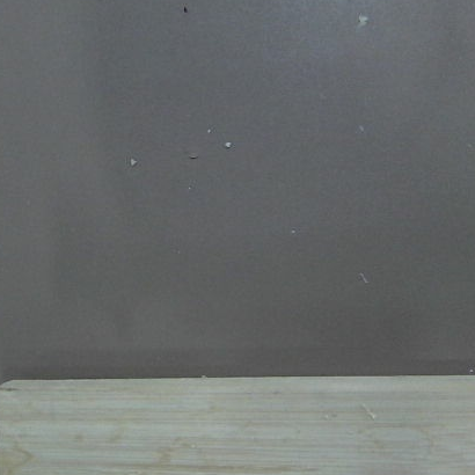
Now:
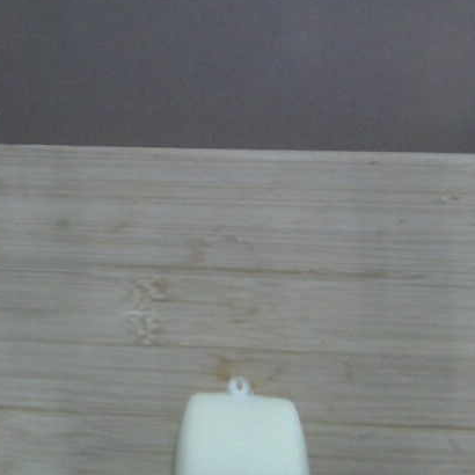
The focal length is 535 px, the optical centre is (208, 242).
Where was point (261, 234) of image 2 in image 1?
[206, 442]
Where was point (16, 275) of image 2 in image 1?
[52, 471]
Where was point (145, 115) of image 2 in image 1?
[131, 350]
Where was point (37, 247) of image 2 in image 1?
[64, 453]
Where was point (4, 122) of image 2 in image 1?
[41, 358]
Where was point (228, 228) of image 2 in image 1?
[184, 439]
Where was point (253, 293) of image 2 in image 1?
out of view
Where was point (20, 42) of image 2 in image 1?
[48, 304]
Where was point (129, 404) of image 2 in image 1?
out of view
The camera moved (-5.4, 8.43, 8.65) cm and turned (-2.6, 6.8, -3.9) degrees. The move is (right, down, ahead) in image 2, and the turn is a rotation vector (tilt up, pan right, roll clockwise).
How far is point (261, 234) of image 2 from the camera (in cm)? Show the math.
Same point in image 1: (206, 442)
Lens distortion: small
Without the rotation = (206, 442) rotated by (2.6, -6.8, 3.9) degrees = (130, 414)
Shift in y = 414 - 234 = 180 px
Pixels from centre = 414 - 242 = 172 px
Depth = (focal length · move down - pixels from centre · move ahead) / shift = (535 · 8.43 - 172 · 8.65) / 180 = (4510.05 - 1487.8) / 180 = 3022.25 / 180 = 16.8 cm
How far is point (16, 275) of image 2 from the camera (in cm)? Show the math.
Same point in image 1: (52, 471)
Lens distortion: small
Without the rotation = (52, 471) rotated by (2.6, -6.8, 3.9) degrees = (-31, 439)
Shift in y = 439 - 275 = 164 px
Pixels from centre = 439 - 242 = 197 px
Depth = (focal length · move down - pixels from centre · move ahead) / shift = (535 · 8.43 - 197 · 8.65) / 164 = (4510.05 - 1704.05) / 164 = 2806 / 164 = 17.1 cm
